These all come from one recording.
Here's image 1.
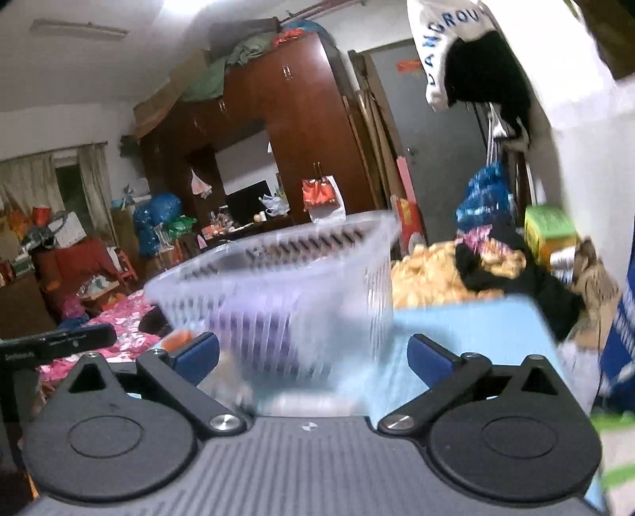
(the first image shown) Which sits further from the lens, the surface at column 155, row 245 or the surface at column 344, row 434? the surface at column 155, row 245
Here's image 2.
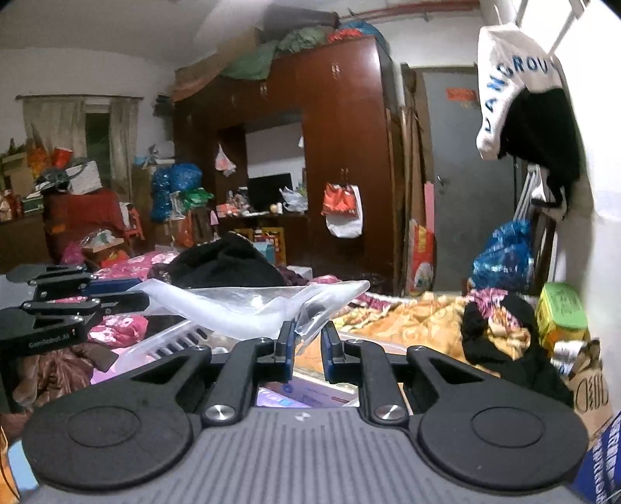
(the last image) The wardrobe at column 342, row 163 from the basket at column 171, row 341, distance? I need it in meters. around 2.3 m
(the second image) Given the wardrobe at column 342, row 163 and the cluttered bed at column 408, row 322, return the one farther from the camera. the wardrobe
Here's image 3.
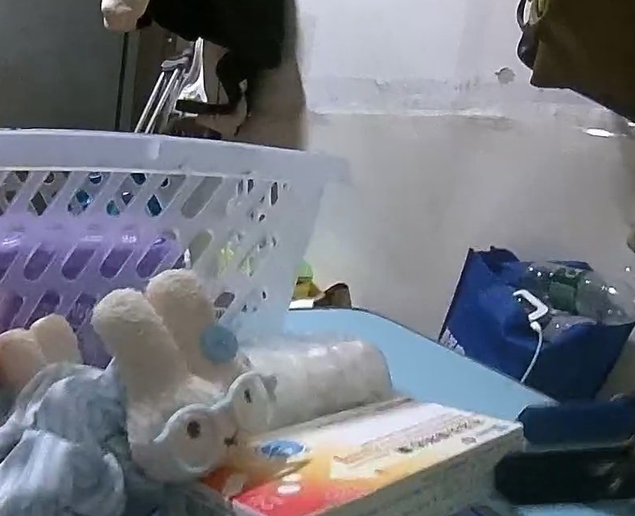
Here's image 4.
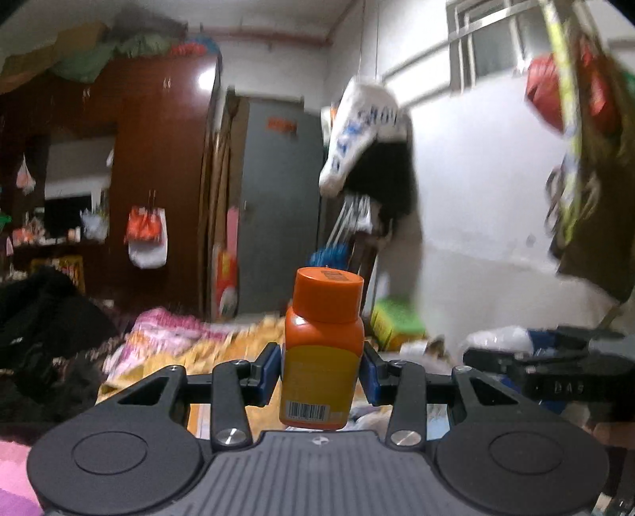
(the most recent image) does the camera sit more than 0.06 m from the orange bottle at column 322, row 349 yes
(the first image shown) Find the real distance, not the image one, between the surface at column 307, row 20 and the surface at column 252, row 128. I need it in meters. around 1.3 m
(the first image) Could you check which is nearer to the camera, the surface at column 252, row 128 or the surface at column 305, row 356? the surface at column 305, row 356
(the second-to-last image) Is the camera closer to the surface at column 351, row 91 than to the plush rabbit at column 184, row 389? no
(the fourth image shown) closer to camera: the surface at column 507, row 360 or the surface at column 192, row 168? the surface at column 507, row 360
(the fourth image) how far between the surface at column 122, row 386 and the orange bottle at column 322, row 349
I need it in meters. around 0.9 m
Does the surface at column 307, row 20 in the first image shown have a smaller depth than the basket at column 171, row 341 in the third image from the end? no
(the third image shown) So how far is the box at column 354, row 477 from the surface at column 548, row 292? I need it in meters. around 0.7 m
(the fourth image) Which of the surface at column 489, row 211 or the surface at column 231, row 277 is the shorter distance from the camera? the surface at column 489, row 211
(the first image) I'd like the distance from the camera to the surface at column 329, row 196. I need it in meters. around 2.4 m
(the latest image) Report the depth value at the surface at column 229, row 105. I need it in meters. around 2.3 m
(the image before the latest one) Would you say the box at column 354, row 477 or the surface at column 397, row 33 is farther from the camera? the surface at column 397, row 33
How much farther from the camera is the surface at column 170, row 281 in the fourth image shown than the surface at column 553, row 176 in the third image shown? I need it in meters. 1.3 m
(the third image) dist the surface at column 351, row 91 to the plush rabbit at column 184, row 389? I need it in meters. around 1.2 m
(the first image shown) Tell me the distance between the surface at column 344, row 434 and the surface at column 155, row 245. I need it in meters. around 3.4 m
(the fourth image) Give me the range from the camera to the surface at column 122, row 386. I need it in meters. around 0.7 m
